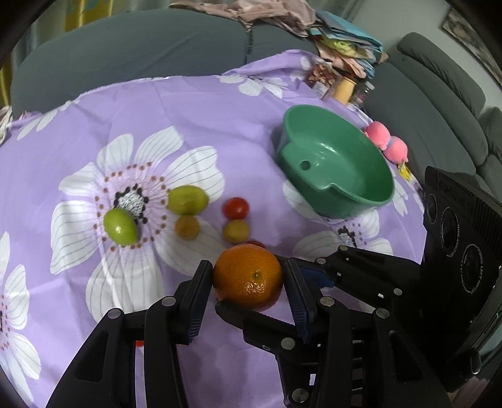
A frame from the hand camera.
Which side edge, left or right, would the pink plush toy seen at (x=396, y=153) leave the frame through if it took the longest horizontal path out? left
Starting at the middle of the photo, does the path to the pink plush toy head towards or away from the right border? towards
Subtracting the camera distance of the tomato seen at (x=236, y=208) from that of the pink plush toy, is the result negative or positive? positive
